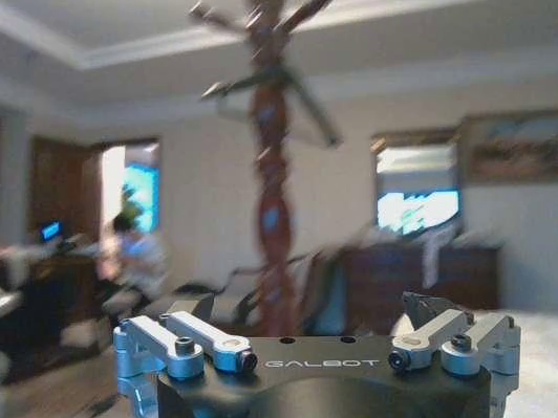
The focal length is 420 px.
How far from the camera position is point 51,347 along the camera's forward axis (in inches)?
122.51

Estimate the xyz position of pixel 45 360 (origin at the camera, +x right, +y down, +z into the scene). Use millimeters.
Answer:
(-1660, 1083, 2957)

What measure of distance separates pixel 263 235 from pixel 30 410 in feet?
7.304

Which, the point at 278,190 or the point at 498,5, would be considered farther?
the point at 498,5

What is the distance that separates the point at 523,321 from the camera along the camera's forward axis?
1501 millimetres

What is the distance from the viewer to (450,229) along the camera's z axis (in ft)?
10.349

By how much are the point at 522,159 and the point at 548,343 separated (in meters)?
2.610

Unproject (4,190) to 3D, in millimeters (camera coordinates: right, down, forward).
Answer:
(-2889, -199, 4377)

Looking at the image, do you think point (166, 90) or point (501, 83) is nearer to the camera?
point (501, 83)

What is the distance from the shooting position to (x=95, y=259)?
10.909 feet

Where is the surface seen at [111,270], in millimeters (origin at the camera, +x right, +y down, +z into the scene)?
(-1415, 524, 3519)

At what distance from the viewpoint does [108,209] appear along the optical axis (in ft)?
16.223

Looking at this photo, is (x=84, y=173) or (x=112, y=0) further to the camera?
(x=84, y=173)

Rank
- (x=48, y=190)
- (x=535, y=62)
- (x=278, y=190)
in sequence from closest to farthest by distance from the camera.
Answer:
(x=278, y=190)
(x=535, y=62)
(x=48, y=190)

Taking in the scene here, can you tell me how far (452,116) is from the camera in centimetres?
358.0

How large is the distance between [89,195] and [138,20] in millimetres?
2326

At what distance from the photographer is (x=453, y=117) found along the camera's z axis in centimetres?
357.6

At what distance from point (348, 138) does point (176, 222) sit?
203.0cm

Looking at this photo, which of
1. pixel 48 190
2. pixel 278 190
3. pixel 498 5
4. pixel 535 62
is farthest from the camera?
pixel 48 190

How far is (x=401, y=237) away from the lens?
128.78 inches

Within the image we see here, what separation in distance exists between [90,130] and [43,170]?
35.80 inches

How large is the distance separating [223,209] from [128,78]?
158.2 cm

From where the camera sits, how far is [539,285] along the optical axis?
10.653ft
